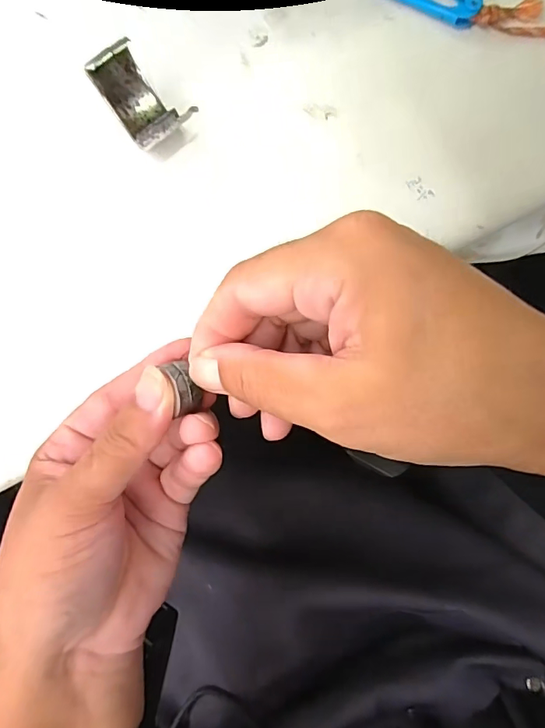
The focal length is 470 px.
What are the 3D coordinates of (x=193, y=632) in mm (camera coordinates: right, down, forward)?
(-62, 211, 368)

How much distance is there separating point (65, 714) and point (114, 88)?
295mm

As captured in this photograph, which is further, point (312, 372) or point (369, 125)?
point (369, 125)

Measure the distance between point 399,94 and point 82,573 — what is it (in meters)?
0.27

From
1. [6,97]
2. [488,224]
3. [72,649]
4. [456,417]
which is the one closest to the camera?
[456,417]

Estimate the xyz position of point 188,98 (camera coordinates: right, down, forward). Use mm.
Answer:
(-48, -149, 264)

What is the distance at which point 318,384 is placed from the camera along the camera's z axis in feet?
0.48

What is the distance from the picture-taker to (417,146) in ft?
0.82

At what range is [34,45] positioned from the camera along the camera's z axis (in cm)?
27.1

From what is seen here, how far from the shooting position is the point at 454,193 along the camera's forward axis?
0.811 ft

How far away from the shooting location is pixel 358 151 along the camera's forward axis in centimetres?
25.3

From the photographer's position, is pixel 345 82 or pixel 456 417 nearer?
pixel 456 417

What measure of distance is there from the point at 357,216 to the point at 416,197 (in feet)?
0.43

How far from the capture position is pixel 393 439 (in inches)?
5.43

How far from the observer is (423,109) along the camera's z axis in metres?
0.25

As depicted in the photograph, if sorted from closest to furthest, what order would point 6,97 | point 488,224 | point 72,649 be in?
point 72,649 < point 488,224 < point 6,97

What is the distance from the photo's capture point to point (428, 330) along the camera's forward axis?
12.6 centimetres

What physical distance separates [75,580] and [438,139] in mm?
268

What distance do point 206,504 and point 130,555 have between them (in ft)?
0.52

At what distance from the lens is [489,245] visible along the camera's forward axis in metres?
0.28

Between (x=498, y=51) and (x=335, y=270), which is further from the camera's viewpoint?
(x=498, y=51)

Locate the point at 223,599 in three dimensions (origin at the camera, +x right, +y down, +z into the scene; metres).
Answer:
(-0.037, 0.177, 0.352)

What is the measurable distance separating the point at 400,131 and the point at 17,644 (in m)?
0.29
